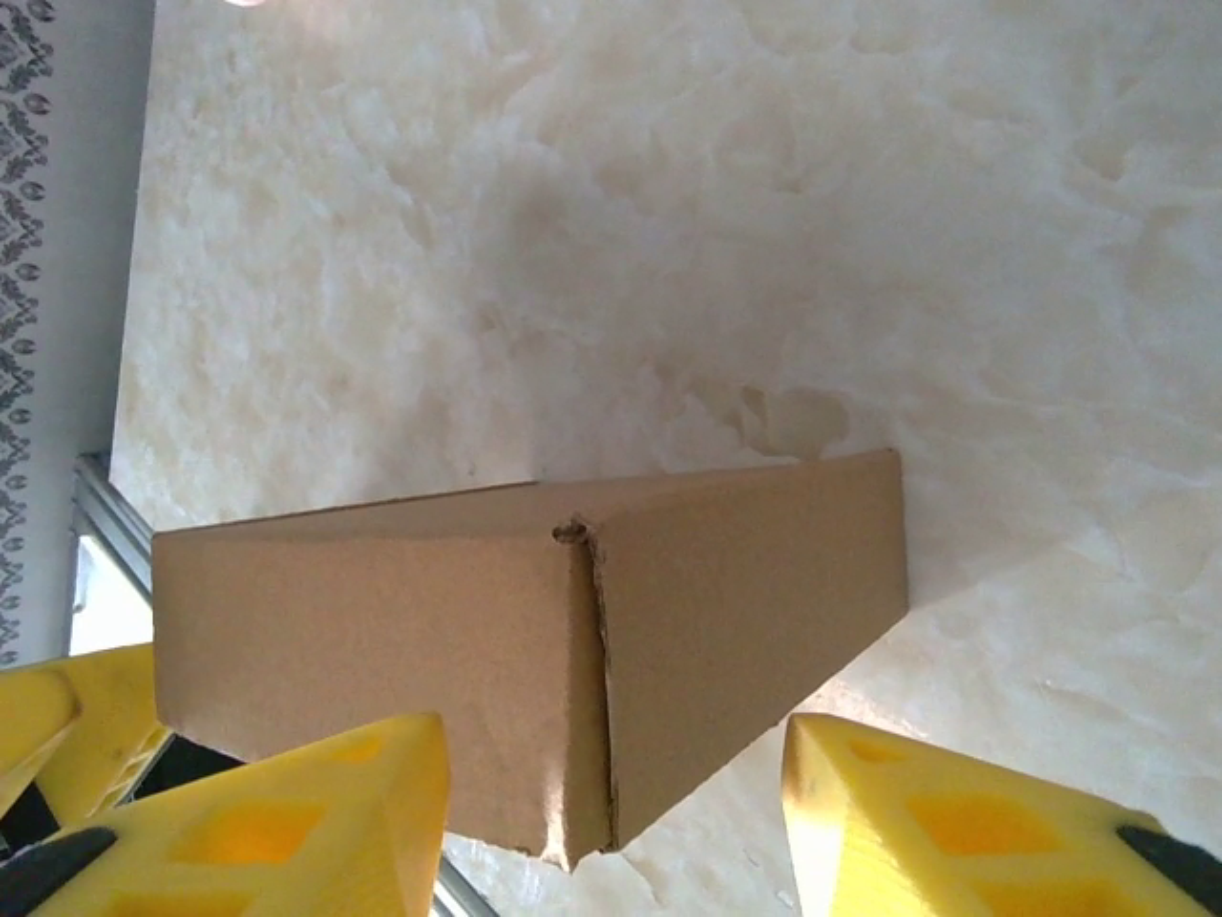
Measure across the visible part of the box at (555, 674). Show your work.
Physical span ≈ 18.9 cm
Opposite edges: (160, 709), (866, 647)
Span in the image = √((866 − 160)² + (709 − 647)²) = 709 px
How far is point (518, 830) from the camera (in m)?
0.116
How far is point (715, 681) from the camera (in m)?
0.135
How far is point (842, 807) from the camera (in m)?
0.073
